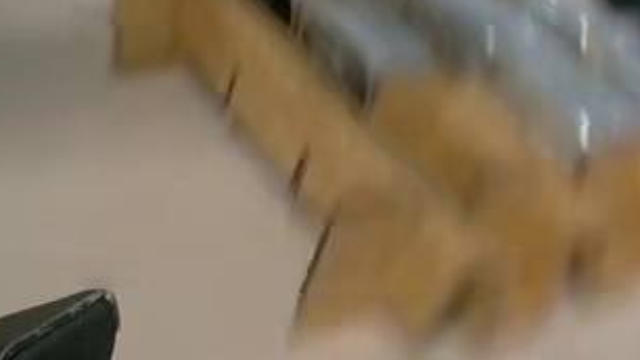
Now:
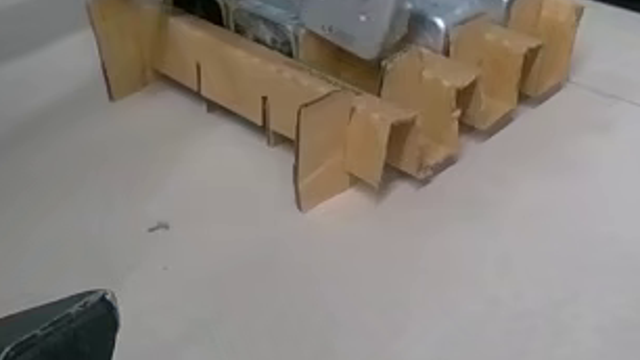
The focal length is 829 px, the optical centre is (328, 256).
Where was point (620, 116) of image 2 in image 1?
out of view
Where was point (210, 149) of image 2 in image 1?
[214, 188]
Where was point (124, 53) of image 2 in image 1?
[151, 14]
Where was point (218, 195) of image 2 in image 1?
[196, 265]
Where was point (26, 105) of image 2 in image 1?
[5, 42]
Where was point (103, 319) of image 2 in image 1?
on the gripper
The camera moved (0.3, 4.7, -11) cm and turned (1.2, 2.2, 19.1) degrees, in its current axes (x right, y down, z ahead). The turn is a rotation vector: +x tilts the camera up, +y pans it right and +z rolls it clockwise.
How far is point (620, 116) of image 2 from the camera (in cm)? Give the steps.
Same point in image 1: out of view, so can't triangulate
Depth ≈ 38.8 cm
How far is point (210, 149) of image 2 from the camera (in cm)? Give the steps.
Same point in image 1: (214, 188)
Lens distortion: small
Corrected for the turn = (214, 188) rotated by (-1.2, -2.2, -19.1) degrees = (169, 251)
Parallax in y = 251 − 149 = 102 px
Pixels from centre = 251 − 256 = -5 px
Depth = (focal length × move down − pixels from centre × move ahead) ÷ parallax = (829 × 4.7 − (-5) × (-11)) ÷ 102 = (3896.3 − 55) ÷ 102 = 3841.3 ÷ 102 = 37.7 cm
